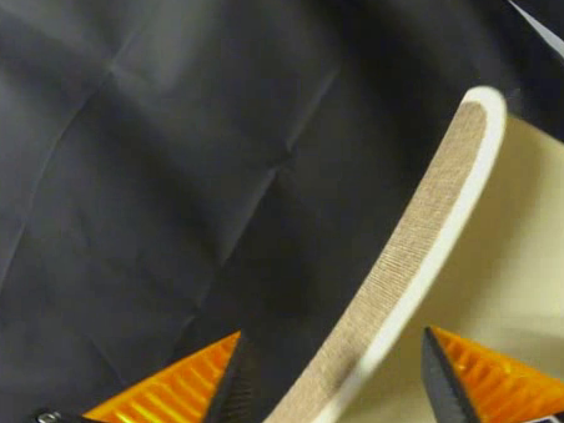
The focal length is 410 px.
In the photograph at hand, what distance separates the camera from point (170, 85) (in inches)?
26.93

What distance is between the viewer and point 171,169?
697 mm

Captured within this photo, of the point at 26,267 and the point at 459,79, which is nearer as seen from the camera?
the point at 26,267

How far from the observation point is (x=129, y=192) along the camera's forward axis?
68.3cm

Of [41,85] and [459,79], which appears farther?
[459,79]

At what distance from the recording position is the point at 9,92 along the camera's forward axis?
631mm

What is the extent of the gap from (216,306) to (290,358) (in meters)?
0.190

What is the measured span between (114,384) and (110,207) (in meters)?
0.408

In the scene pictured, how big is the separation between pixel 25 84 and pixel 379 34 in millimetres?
717

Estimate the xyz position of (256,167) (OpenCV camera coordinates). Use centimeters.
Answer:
(-4.6, -8.8, 72.1)

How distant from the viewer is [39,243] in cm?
66.8

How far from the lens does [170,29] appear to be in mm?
673

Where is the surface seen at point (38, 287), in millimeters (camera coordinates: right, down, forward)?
(-467, 178, 673)

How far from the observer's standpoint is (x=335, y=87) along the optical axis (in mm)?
720

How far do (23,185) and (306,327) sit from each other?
0.613 meters

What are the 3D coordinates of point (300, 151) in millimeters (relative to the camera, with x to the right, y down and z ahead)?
(32, -123, 728)

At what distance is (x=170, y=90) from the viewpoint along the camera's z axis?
0.685 meters

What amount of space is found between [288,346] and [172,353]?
0.732 feet

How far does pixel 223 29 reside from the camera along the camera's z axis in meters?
0.681

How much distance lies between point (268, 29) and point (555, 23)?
28.75 inches
